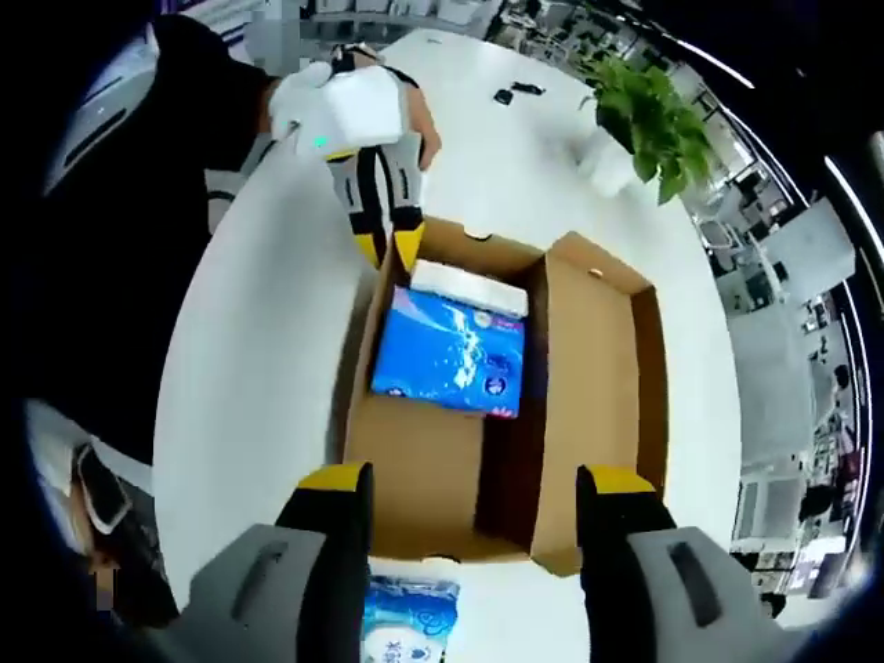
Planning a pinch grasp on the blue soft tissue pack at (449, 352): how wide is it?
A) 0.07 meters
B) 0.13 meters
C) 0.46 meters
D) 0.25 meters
B)
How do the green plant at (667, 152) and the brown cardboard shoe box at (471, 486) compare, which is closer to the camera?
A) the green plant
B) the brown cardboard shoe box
B)
